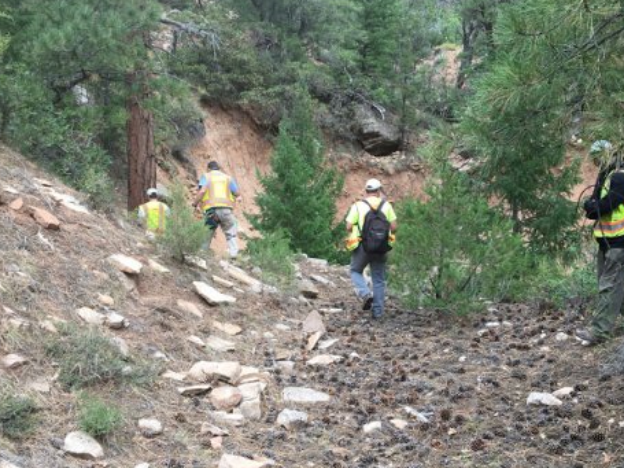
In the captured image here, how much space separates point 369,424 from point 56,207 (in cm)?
453

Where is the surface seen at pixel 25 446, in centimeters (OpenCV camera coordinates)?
(-165, 122, 460)

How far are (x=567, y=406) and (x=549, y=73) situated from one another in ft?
8.64

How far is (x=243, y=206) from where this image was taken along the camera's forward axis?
23549 millimetres

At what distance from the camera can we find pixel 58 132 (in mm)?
10975

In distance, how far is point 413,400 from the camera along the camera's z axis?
6185 millimetres

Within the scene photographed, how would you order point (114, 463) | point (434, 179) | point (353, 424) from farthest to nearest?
point (434, 179), point (353, 424), point (114, 463)

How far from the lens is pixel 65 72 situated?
39.6 feet

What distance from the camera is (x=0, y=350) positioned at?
18.0ft

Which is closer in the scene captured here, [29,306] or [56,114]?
[29,306]

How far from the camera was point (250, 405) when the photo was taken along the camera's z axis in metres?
5.86

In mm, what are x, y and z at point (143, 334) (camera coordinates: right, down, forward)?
(-1437, 853, 6799)

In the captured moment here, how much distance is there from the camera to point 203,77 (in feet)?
75.6

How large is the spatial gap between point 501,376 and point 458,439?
1.39 m

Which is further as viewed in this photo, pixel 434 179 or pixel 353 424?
pixel 434 179

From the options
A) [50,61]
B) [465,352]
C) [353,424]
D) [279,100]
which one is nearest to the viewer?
[353,424]

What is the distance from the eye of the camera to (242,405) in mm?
5889

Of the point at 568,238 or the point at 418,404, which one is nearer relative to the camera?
the point at 418,404

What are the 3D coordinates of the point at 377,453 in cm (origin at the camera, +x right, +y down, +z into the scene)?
(44, 146, 529)

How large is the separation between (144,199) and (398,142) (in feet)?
48.4

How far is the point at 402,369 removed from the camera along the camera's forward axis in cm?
694

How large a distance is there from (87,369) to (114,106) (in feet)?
29.0

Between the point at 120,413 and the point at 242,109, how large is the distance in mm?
20589
